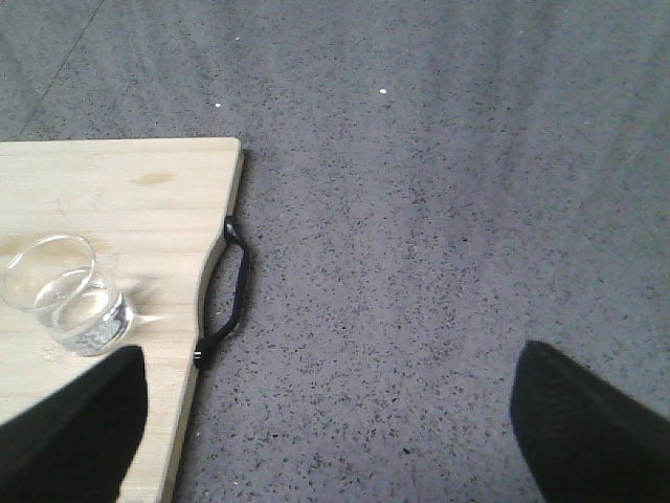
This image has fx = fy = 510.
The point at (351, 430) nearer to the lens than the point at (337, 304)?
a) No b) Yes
b
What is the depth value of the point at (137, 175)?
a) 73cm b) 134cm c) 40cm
c
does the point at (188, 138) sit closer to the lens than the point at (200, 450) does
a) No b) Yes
a
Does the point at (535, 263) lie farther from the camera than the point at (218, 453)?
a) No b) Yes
b
